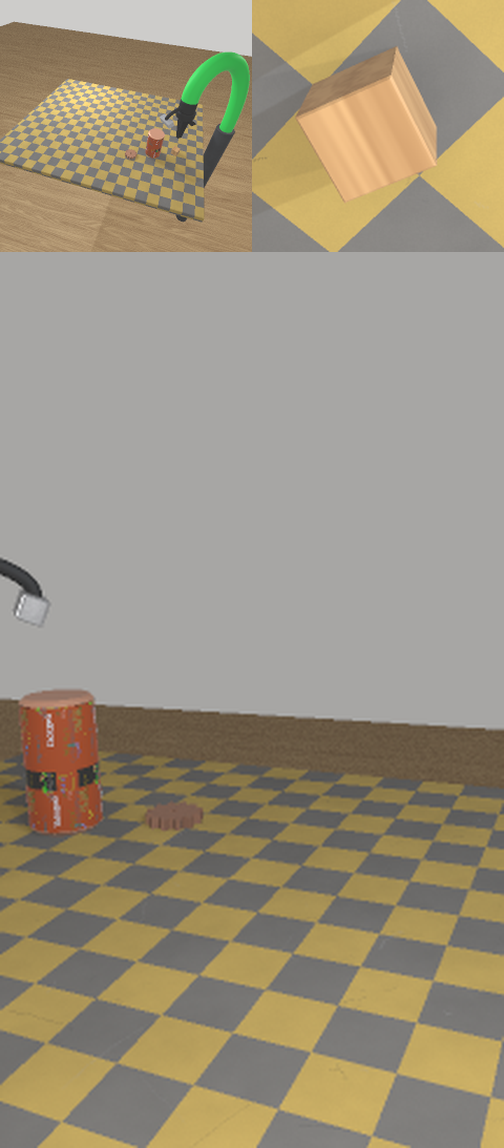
the spot at [347, 121] depth (from camera) ... 17.2 centimeters
the block near [369, 126] depth estimate ... 17.2 centimeters
the spot at [500, 35] distance to camera ... 18.9 centimeters
range to the spot at [472, 39] ... 19.0 centimeters
